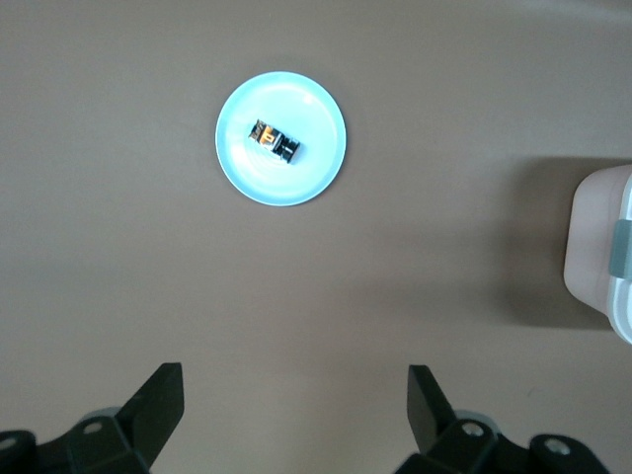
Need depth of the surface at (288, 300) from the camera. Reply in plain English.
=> Relative to the camera, the surface at (288, 300) sits at a depth of 23.2 in.
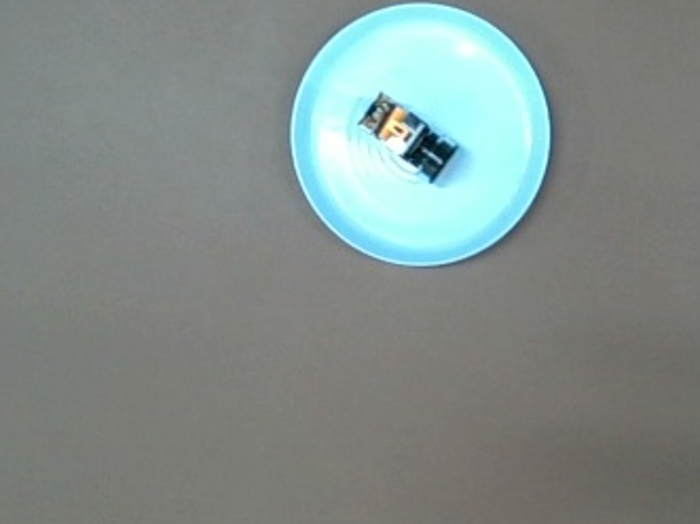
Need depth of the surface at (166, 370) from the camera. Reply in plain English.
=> Relative to the camera, the surface at (166, 370) sits at a depth of 25.6 in.
